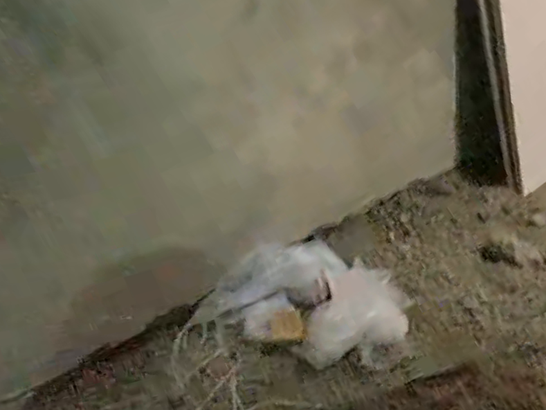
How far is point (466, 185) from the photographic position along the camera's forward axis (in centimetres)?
92.8

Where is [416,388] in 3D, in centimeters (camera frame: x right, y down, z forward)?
(15.7, 20.0, 60.1)

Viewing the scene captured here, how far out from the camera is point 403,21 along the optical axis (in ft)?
2.843

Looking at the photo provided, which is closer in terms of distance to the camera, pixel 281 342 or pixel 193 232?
pixel 281 342

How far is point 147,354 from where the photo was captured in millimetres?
685

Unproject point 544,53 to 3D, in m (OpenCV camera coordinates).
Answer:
(0.637, -0.355, 1.289)

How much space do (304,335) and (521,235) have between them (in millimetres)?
368

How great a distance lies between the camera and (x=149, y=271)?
747 millimetres

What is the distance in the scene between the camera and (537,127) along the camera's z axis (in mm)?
1343

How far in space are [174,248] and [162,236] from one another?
0.032 meters

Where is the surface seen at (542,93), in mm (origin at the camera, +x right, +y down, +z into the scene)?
(649, -267, 1319)

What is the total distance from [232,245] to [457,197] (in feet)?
1.297

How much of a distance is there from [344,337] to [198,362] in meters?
0.189

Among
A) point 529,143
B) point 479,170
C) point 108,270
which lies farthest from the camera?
point 529,143

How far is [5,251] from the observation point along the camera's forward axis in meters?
0.638

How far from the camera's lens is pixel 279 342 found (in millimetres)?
664

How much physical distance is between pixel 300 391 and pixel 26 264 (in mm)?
359

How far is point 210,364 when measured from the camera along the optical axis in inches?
26.90

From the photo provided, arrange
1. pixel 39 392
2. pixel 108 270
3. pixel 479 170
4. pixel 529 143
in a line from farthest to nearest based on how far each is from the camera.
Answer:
1. pixel 529 143
2. pixel 479 170
3. pixel 108 270
4. pixel 39 392

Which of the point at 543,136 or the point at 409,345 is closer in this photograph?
the point at 409,345

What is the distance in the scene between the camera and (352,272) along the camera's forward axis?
2.274 feet

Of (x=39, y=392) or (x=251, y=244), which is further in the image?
(x=251, y=244)

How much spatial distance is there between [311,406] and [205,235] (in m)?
0.274
